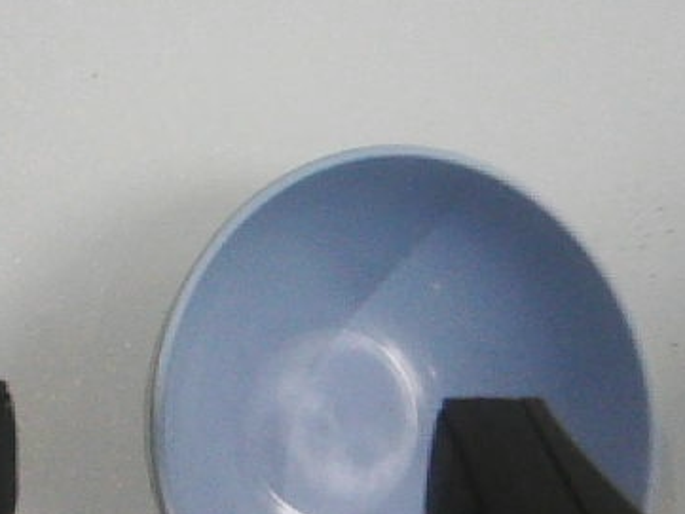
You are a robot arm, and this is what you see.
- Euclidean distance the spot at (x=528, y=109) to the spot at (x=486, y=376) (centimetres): 9.7
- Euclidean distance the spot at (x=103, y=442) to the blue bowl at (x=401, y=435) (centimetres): 9.4
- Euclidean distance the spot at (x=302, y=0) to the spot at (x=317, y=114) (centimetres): 4.0
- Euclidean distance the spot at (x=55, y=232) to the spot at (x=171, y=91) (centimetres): 6.0
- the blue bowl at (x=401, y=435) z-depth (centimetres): 30.1
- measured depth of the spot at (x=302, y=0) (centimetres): 31.7
